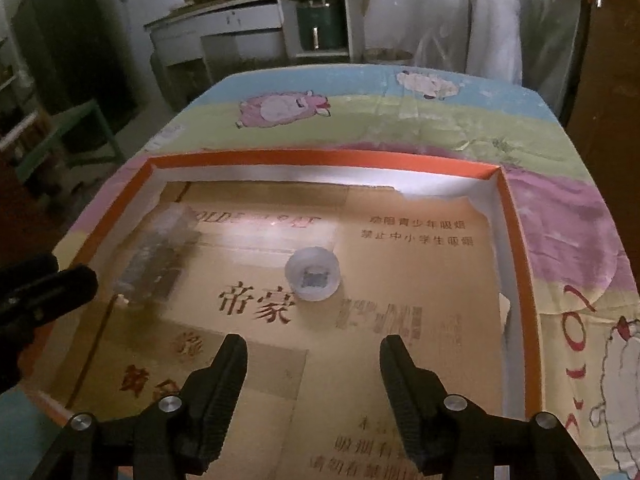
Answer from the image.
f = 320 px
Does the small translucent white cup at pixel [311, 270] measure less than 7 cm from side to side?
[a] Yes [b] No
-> a
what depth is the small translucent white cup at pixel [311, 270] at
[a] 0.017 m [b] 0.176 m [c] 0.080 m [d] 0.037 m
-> b
